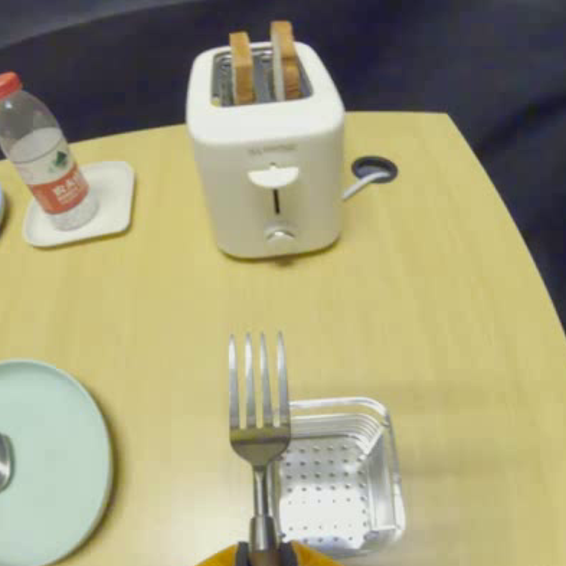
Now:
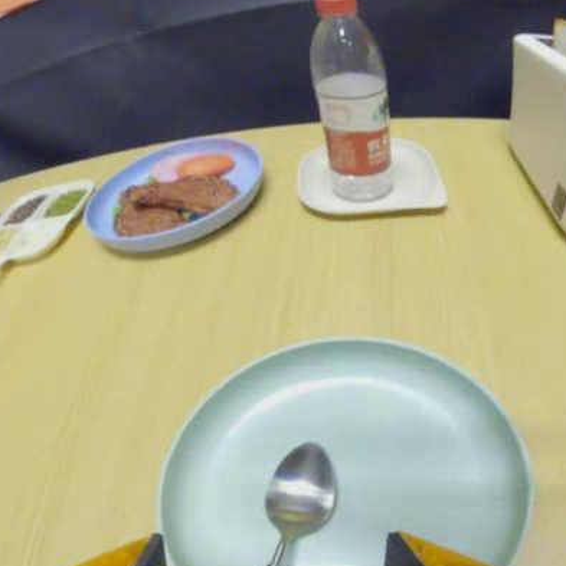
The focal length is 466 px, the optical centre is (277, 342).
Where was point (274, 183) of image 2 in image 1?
[11, 219]
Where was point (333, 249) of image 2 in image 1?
[35, 278]
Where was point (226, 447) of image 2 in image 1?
out of view
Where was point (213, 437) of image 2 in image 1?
out of view
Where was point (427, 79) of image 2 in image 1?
[168, 86]
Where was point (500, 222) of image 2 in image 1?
[168, 238]
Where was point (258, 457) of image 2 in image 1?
out of view
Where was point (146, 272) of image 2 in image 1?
out of view
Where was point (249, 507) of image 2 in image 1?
out of view
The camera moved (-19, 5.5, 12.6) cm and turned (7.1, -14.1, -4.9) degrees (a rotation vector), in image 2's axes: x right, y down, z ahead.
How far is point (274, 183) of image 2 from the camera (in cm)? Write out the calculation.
In image 1: (11, 219)
Lens distortion: too large to triangulate
Depth ≈ 48.1 cm
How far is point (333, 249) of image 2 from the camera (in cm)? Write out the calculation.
In image 1: (35, 278)
Lens distortion: too large to triangulate
Depth ≈ 39.3 cm
